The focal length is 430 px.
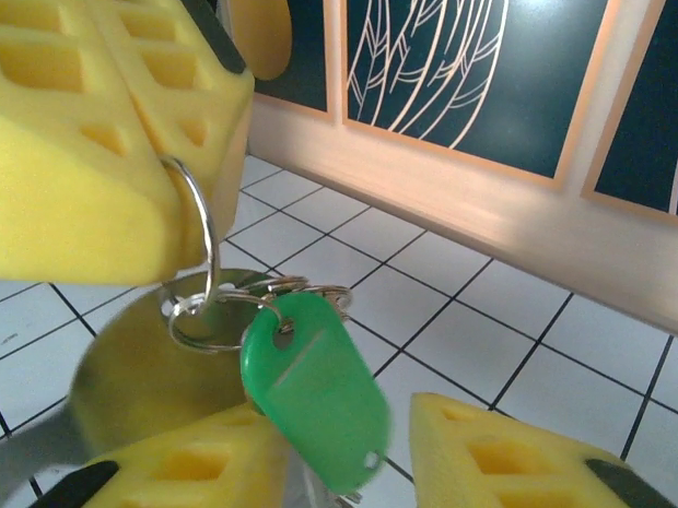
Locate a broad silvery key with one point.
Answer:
(127, 387)

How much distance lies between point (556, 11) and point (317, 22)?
1.059 feet

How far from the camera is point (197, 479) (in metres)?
0.071

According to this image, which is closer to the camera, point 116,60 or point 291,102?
point 116,60

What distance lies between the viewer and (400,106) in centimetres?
57.7

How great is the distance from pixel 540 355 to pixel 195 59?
1.431 ft

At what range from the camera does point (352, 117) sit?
642mm

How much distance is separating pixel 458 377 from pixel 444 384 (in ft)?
0.053

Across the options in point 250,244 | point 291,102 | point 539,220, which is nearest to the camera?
point 539,220

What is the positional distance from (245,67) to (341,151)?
24.24 inches

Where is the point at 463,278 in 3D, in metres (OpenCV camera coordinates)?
(0.150, 0.029, 0.522)

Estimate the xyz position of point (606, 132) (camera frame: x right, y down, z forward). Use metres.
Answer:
(0.266, -0.121, 0.427)

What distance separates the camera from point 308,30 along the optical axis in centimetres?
62.4

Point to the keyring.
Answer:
(213, 257)

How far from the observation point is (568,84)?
43.2cm

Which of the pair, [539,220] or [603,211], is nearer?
[603,211]

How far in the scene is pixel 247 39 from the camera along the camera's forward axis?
722mm

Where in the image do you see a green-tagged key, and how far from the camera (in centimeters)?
(315,402), 8.1 centimeters

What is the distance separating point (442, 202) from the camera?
1.971ft

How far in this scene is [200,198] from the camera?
0.061 meters
